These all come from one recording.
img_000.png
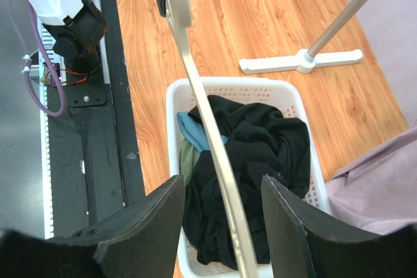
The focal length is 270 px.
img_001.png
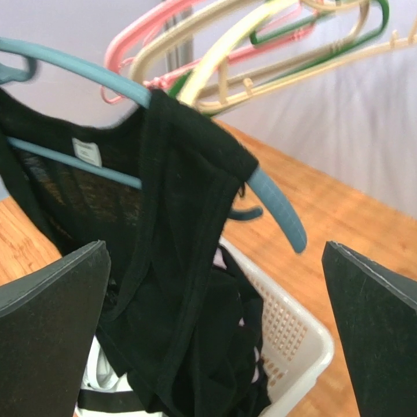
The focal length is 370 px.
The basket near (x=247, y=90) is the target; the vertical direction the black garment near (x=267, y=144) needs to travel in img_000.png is up.
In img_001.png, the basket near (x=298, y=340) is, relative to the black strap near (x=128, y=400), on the right.
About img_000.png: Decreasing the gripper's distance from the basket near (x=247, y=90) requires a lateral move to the right.
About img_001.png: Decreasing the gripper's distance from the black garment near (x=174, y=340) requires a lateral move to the left.
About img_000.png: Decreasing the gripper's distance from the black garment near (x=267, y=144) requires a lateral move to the right.
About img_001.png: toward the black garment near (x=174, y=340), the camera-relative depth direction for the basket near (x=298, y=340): closer
